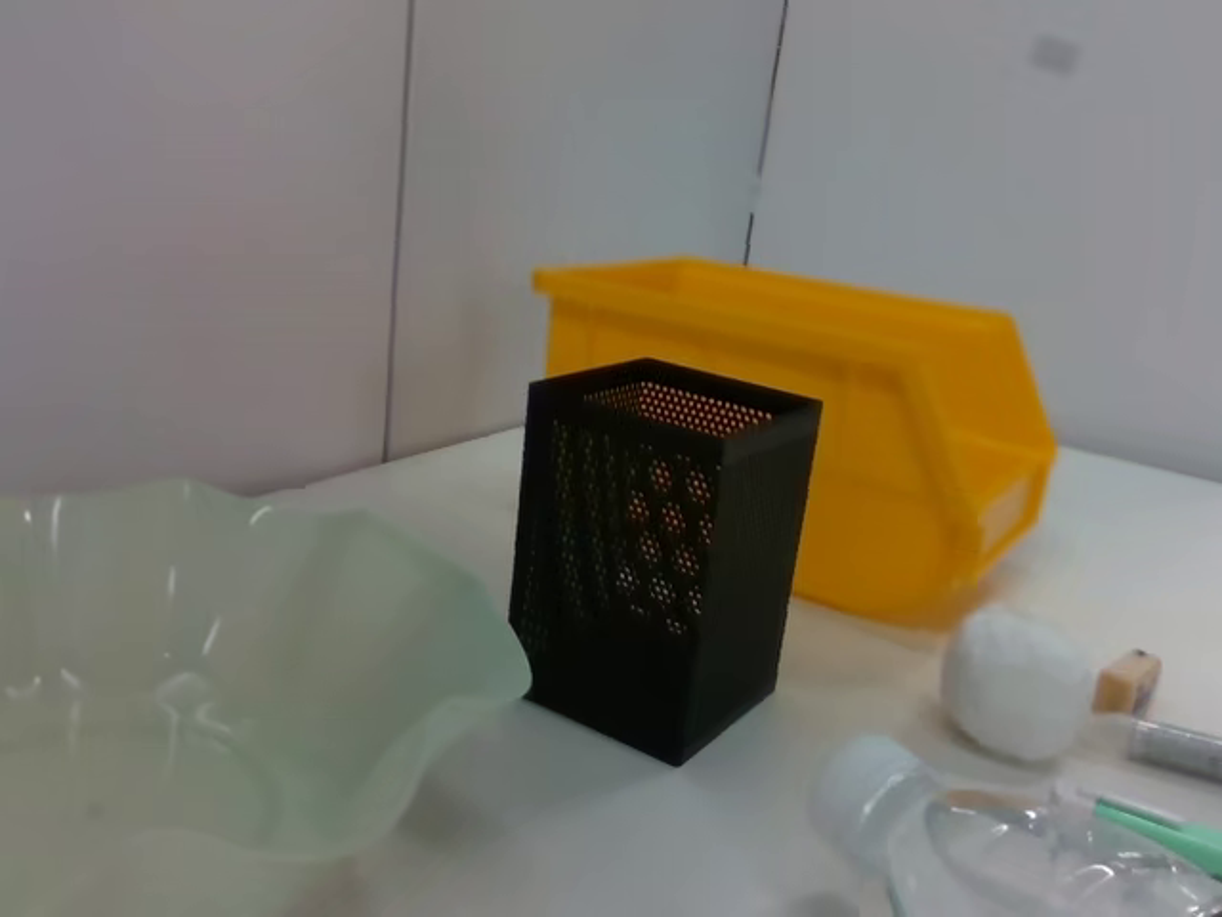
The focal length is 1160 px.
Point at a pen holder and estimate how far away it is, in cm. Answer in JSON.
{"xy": [663, 472], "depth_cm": 34.3}
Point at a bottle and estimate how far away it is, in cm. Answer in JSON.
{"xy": [951, 851], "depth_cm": 26.8}
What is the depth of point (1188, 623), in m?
0.532
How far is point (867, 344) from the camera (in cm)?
45.0
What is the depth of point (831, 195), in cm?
89.7
